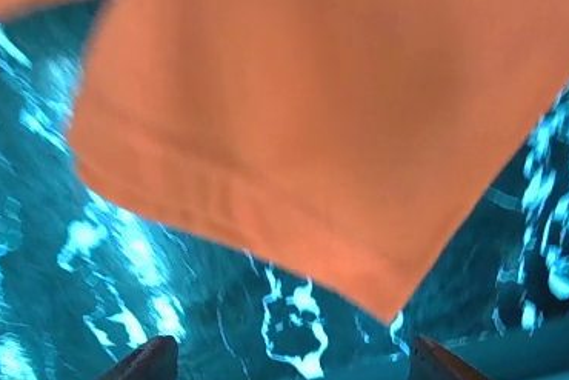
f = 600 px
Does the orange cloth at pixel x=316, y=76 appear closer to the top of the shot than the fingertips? Yes.
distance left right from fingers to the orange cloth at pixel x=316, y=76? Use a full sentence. Lining my fingers up with the orange cloth takes a sideways move of 0.3 in right.
